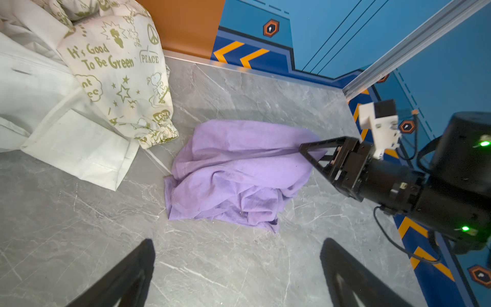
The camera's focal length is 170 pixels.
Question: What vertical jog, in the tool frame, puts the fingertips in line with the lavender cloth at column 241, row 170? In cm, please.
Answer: Move the gripper 7.4 cm down.

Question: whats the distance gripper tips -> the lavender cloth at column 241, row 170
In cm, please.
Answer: 20.6 cm from the fingertips.

